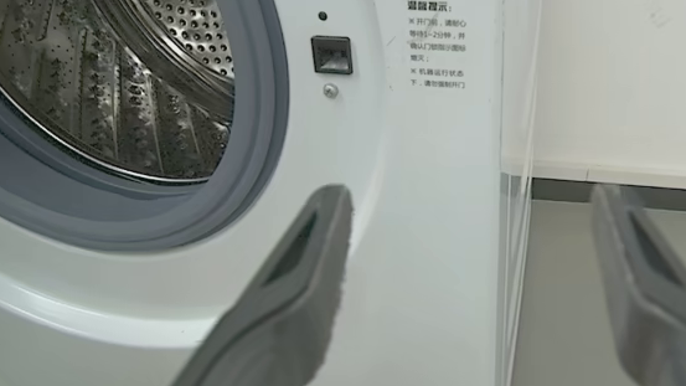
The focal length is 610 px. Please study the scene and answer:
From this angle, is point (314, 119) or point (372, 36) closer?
point (372, 36)

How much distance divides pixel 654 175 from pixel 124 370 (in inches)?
31.03

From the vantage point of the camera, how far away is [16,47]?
29.20 inches

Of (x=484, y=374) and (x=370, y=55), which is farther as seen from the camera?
(x=484, y=374)

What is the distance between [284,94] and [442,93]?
0.11 m

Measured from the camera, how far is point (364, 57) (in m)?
0.35

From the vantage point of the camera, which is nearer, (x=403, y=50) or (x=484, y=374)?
(x=403, y=50)

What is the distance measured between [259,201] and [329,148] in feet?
0.25

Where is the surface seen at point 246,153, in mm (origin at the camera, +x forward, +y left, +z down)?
(413, 61, -26)

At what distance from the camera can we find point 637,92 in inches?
34.45

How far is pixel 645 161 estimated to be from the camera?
3.042 ft

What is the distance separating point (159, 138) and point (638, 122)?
2.261 ft

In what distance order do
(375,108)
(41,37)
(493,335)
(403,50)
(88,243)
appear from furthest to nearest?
(41,37) → (88,243) → (493,335) → (375,108) → (403,50)

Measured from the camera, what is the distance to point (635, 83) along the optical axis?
86.7 centimetres

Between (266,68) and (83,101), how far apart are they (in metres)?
0.49

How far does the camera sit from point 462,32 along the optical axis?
303mm

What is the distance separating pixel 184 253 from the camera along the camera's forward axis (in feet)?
1.63

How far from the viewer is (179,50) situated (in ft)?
2.85

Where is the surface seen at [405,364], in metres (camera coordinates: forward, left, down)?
(0.459, -0.046, 0.126)

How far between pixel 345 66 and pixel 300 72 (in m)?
0.03

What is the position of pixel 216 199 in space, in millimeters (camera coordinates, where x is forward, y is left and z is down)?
(445, 85, 3)

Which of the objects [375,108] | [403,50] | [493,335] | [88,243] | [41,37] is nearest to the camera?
[403,50]

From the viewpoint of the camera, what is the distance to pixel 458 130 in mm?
334
